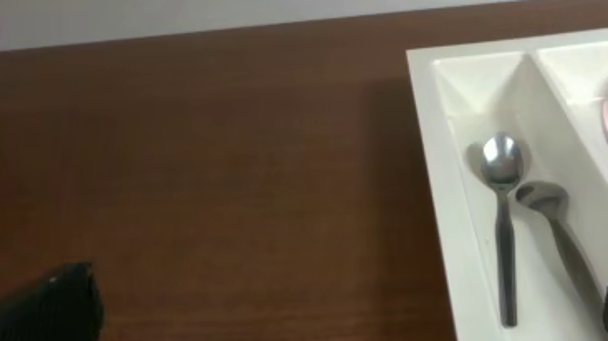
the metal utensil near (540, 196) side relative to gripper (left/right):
right
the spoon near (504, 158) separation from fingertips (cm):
28
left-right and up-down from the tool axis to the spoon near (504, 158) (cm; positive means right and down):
(10, 12)
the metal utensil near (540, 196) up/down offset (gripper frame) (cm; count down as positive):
13
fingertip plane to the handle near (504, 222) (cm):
19
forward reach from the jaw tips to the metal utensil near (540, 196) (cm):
20
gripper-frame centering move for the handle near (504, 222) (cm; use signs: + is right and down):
(9, 14)
